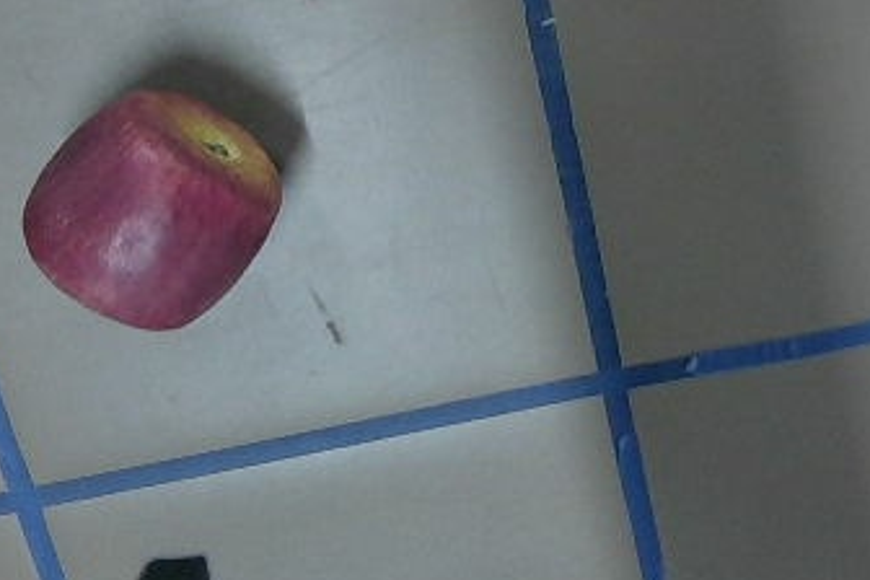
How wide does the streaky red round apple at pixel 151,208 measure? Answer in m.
Just about 0.073 metres.
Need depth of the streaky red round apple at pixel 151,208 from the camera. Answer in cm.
39.5 centimetres or so.
